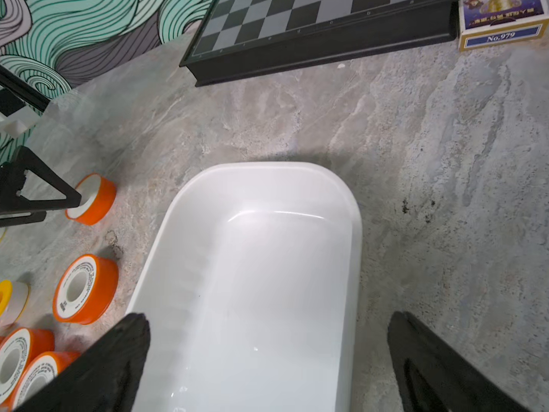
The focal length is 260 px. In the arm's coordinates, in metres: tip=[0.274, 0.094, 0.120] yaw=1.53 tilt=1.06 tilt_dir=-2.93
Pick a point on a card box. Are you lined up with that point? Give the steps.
Card box: pixel (502, 1)
Where the gripper would land if lowered straight down: (332, 337)
Gap right in the image ≈ 0.191 m
Gap up in the image ≈ 0.248 m
Image right, in the arm's axes = (cos(yaw), sin(yaw)) = (cos(1.53), sin(1.53)) = (0.041, 0.999)
Image up, in the arm's axes = (-sin(yaw), cos(yaw)) = (-0.999, 0.041)
Move = gap right × image right + gap up × image up = 0.191 × (0.041, 0.999) + 0.248 × (-0.999, 0.041) = (-0.240, 0.201) m
Goal = tip + move = (0.274, 0.094) + (-0.240, 0.201) = (0.034, 0.295) m
Length of the move = √((-0.240)² + 0.201²) = 0.313 m
Lined up (within 0.02 m)? 0.313 ≥ 0.02, so no
